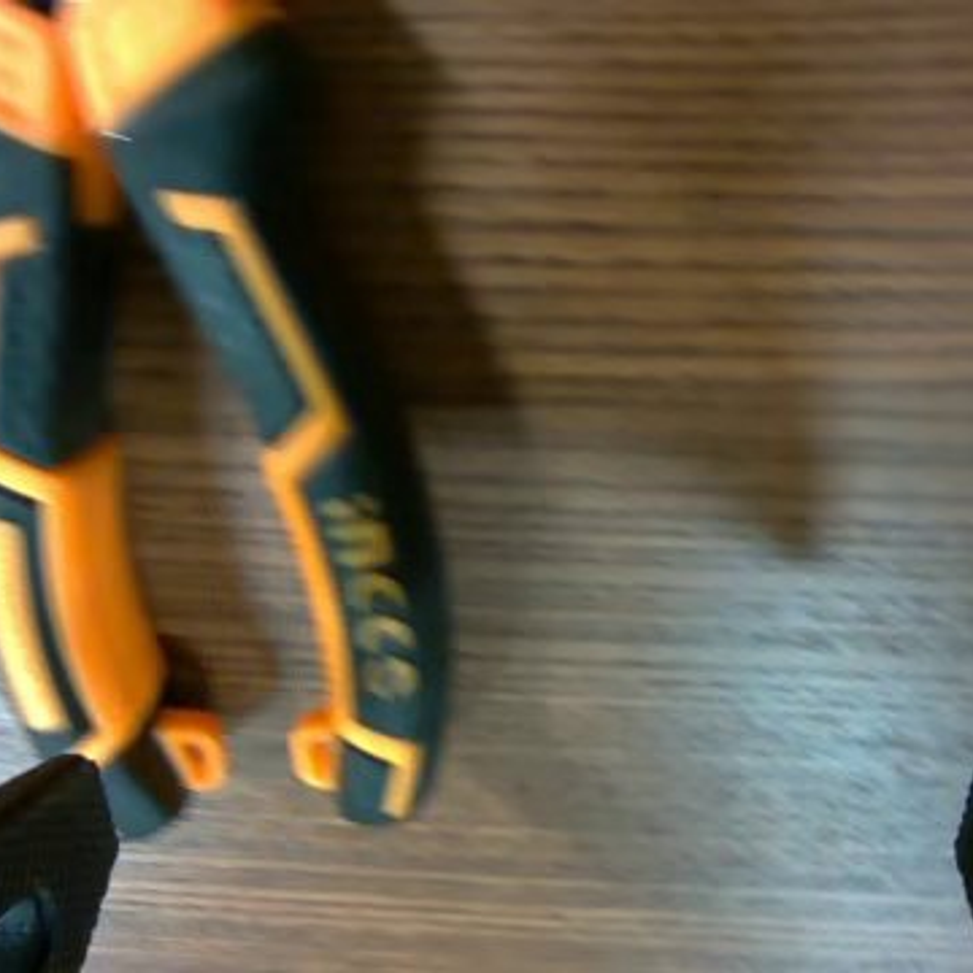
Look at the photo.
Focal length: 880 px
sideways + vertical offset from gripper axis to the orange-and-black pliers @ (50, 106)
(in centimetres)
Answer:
left: 4.6 / up: 6.9
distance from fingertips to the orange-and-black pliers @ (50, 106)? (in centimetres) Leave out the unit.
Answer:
8.5
